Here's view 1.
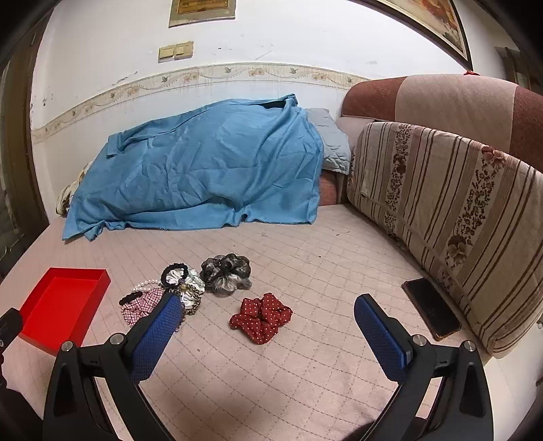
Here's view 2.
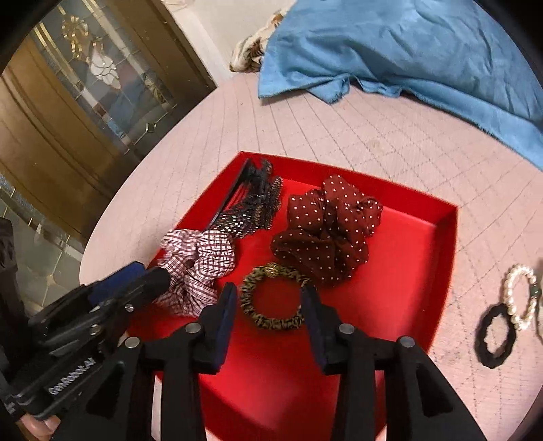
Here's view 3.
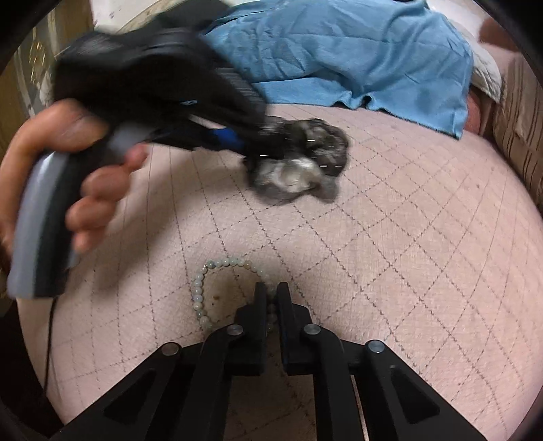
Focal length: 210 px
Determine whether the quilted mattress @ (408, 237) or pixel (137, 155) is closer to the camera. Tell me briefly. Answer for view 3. Closer: pixel (137, 155)
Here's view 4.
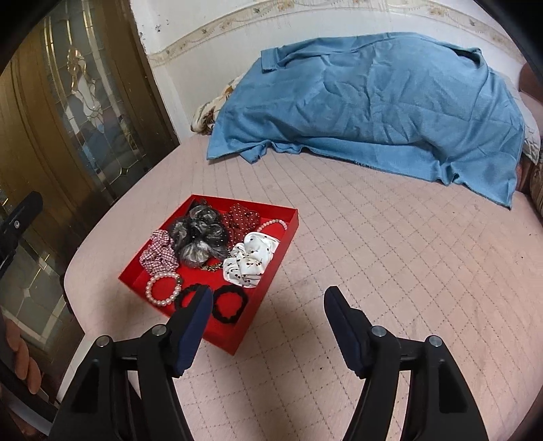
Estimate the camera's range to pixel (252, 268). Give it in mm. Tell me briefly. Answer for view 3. Its depth is about 144 millimetres.
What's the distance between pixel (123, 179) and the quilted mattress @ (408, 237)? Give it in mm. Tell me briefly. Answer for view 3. It's about 196 millimetres.
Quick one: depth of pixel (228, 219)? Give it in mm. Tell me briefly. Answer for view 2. It's about 183 millimetres away.
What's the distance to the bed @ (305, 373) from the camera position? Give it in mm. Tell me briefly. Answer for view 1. Depth: 239 millimetres.
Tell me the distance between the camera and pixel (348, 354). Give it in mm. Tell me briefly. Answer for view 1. 257 millimetres, roughly.
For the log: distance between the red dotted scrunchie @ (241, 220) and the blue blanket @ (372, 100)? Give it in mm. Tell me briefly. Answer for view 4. roughly 419 millimetres
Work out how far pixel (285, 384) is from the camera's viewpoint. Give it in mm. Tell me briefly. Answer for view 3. Depth: 92 millimetres.
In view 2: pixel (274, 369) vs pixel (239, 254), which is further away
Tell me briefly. That's pixel (239, 254).
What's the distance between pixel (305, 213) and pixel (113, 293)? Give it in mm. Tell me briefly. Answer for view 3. About 180 millimetres.
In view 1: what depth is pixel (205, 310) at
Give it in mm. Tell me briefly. It's 347 millimetres away.
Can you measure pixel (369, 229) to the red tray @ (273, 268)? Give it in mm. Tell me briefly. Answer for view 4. Estimated: 174 millimetres.
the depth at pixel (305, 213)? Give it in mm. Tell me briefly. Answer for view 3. It's roughly 172 millimetres from the lens.
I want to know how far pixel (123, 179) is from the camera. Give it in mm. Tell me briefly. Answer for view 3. Roughly 84 millimetres.
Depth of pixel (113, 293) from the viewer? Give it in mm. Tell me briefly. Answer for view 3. Estimated at 136 millimetres.
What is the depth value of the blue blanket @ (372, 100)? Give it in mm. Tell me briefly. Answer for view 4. 376 millimetres or so.
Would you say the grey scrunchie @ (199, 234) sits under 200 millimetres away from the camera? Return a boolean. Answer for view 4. False
